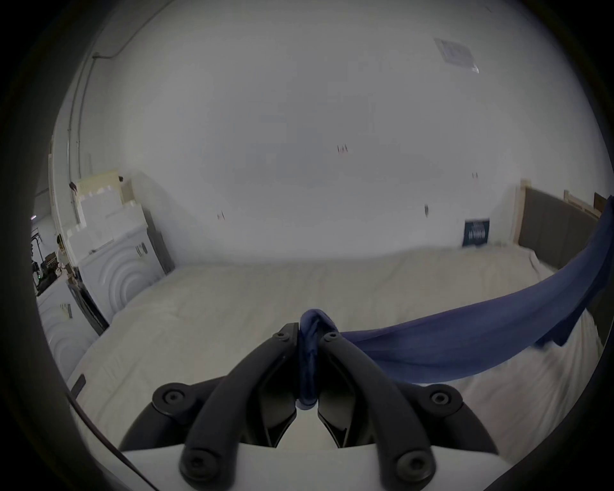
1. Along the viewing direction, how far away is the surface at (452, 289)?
about 427 mm
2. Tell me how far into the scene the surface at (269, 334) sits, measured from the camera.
about 437 mm
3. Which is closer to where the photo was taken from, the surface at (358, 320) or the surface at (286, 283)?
the surface at (358, 320)
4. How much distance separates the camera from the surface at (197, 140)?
about 707 mm
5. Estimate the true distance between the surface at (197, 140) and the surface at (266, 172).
about 442 mm
